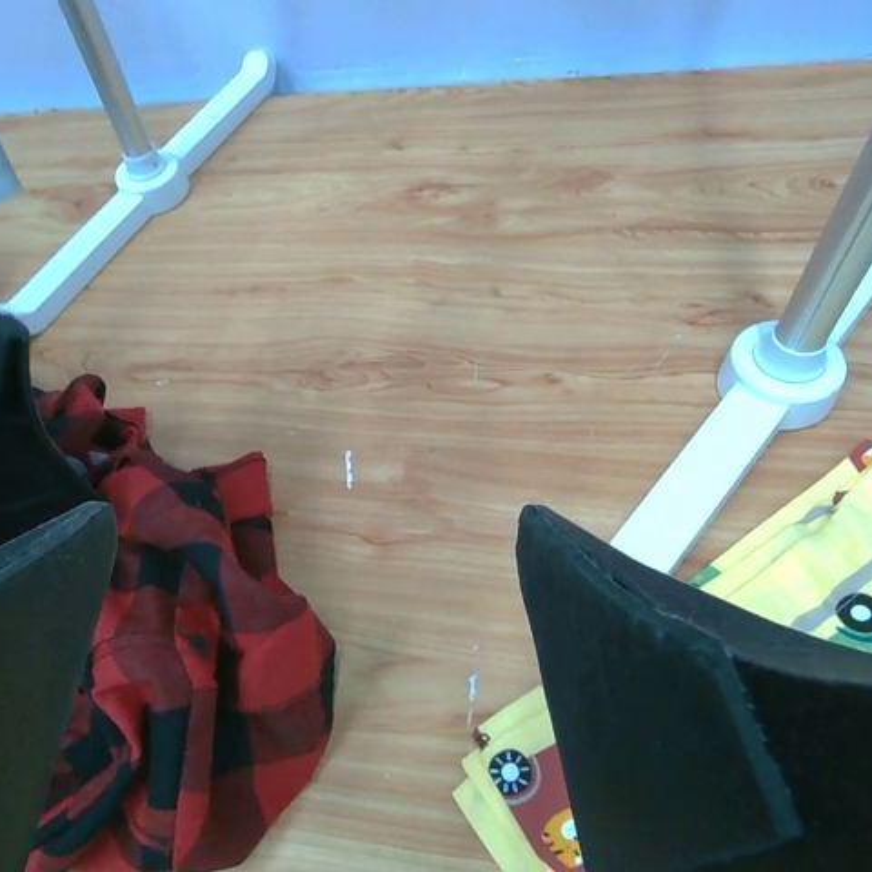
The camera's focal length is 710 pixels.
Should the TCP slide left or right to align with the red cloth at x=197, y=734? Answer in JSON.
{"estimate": "left"}
